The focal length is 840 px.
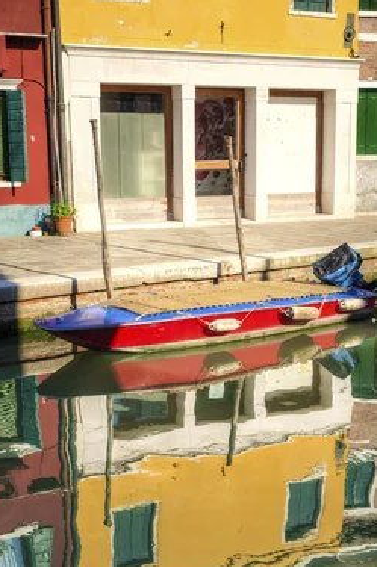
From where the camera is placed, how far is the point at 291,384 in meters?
8.80

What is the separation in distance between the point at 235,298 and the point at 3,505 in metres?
4.62

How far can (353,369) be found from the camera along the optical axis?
928 cm

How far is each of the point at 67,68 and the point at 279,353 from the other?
6648 millimetres

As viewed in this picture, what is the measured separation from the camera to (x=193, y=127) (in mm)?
15182

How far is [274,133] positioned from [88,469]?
434 inches

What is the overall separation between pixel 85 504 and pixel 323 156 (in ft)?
39.9

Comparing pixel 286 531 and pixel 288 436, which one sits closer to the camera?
pixel 286 531

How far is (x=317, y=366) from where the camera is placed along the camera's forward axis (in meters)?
9.45

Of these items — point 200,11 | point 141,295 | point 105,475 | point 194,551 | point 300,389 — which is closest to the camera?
point 194,551

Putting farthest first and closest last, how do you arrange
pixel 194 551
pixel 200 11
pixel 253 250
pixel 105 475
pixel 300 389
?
pixel 200 11
pixel 253 250
pixel 300 389
pixel 105 475
pixel 194 551

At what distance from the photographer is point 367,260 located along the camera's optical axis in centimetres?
1316

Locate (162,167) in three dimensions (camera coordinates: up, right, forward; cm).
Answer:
(214, -47, 1542)

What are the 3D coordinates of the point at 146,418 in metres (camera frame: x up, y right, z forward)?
(-1.26, -0.40, 7.80)

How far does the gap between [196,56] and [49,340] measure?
22.7 feet

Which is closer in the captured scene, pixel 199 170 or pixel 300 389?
pixel 300 389

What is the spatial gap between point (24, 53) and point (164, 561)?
10539 millimetres

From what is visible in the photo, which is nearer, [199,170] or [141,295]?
[141,295]

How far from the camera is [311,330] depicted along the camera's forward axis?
10708mm

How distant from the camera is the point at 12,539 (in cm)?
544

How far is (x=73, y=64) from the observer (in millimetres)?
13934

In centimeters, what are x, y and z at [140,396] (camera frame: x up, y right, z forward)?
(-114, -49, 836)

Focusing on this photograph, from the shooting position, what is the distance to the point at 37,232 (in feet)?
45.4
